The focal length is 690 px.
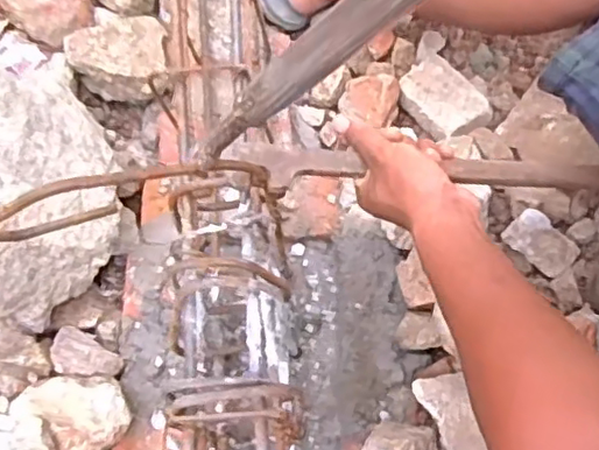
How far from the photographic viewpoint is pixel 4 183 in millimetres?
674

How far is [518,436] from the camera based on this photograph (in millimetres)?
368

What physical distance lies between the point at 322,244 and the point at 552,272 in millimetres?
253

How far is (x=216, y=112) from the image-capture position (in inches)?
32.87

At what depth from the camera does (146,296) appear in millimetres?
750

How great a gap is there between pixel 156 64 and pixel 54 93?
0.486 feet

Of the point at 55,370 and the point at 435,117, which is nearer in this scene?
the point at 55,370

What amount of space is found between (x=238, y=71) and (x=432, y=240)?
252 mm

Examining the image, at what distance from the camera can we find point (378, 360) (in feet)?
2.304

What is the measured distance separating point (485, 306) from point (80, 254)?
44.2cm

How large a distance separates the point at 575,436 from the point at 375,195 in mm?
263

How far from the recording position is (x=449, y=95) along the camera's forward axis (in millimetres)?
801

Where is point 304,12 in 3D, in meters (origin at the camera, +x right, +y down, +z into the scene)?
(0.009, -0.257, 0.864)

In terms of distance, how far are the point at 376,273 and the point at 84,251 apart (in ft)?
0.991

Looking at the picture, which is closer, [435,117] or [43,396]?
[43,396]

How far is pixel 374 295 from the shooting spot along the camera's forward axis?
73.6 centimetres

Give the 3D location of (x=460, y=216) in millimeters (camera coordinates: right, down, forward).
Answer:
(121, -6, 510)

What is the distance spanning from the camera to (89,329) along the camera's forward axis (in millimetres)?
753

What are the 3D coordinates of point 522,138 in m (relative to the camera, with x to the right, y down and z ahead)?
(0.248, -0.096, 0.757)

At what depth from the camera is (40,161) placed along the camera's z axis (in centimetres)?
70.0
